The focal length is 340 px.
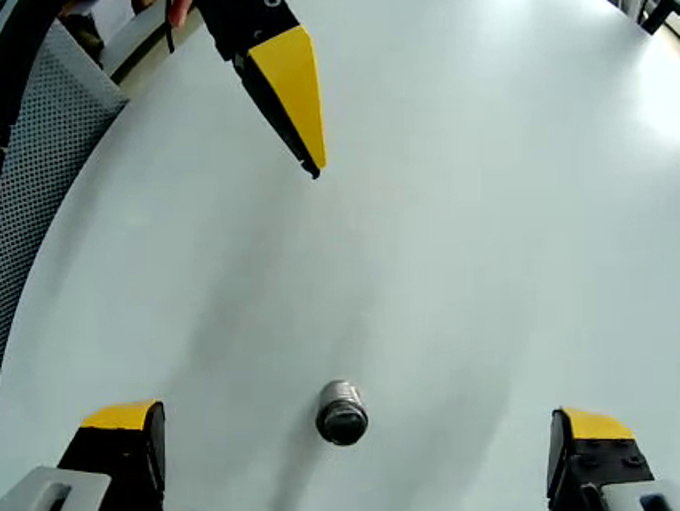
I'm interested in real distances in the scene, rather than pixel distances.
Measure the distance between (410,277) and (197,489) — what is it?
0.153m

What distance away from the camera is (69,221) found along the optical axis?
0.528 ft

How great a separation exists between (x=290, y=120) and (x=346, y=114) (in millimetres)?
98

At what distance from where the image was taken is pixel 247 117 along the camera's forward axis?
0.600 ft

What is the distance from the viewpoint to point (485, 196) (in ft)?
0.579

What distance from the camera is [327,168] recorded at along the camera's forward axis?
176mm

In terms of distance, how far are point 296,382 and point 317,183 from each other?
9.9 centimetres

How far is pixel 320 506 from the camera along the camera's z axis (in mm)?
130

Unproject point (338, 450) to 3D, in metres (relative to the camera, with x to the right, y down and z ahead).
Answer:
(-0.001, 0.091, 0.139)

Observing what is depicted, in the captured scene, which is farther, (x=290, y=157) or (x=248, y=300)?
(x=290, y=157)

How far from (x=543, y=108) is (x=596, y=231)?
0.098m

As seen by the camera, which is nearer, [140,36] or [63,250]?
[63,250]

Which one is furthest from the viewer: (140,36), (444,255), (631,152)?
(140,36)

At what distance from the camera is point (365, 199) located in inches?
6.78

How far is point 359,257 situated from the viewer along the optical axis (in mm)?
164

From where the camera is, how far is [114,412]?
0.085 metres

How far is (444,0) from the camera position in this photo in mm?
229

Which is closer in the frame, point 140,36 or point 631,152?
point 631,152

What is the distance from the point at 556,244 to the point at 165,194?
22.6 cm

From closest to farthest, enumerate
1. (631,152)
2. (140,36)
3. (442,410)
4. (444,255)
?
(442,410) < (444,255) < (631,152) < (140,36)

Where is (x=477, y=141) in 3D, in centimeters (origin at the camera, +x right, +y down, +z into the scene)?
(8.4, -6.9, 18.7)

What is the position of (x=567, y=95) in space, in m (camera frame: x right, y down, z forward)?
(0.184, -0.129, 0.207)

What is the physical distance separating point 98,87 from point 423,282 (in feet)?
0.804
